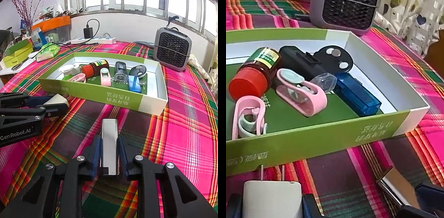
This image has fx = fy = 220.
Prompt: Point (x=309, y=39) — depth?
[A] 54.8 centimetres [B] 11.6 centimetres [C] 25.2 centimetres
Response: C

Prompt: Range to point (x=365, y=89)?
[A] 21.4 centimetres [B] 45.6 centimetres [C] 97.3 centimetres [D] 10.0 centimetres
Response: A

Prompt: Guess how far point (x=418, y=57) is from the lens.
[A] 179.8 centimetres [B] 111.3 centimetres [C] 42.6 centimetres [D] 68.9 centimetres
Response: C

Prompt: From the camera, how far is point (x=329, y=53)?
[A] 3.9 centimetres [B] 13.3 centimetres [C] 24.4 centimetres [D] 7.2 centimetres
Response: C

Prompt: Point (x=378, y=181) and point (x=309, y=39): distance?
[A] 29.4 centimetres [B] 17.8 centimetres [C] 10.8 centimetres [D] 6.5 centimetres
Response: B

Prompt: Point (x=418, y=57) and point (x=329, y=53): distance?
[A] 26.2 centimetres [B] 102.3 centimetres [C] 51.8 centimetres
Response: A

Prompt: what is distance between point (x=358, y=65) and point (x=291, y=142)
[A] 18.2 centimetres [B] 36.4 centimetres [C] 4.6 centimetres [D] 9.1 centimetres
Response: A

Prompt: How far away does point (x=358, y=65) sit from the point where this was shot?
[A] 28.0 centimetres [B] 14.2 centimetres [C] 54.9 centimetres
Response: A

